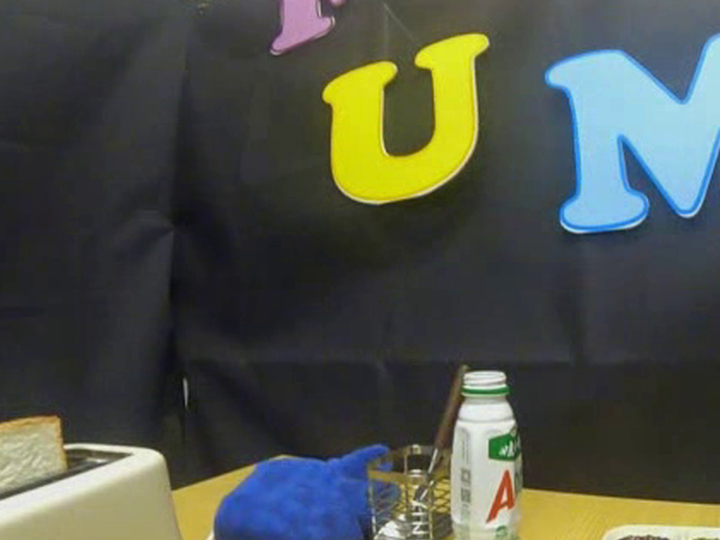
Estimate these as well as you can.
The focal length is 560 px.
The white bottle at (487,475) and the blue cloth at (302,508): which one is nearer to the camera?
The white bottle.
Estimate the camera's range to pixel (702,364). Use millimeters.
551 millimeters.
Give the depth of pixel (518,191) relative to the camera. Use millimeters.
735 millimeters.
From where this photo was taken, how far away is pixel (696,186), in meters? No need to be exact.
0.57 meters.
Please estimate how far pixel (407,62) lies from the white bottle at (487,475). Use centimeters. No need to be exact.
76 centimeters.
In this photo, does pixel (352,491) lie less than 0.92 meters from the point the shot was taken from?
Yes.
